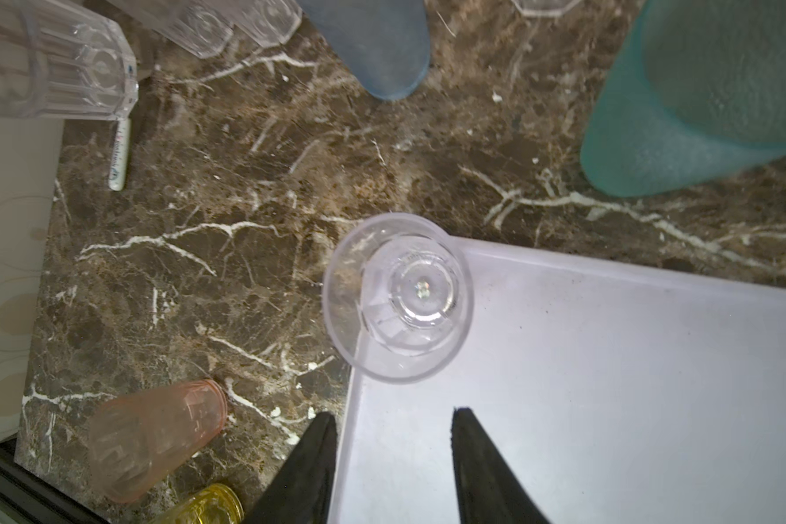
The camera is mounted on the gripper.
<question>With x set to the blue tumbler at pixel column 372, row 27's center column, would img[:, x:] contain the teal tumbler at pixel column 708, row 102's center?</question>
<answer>yes</answer>
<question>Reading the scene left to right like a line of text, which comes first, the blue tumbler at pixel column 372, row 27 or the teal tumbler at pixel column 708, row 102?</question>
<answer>the blue tumbler</answer>
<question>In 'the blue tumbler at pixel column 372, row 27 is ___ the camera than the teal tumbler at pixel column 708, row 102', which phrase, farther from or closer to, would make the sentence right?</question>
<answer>farther from</answer>
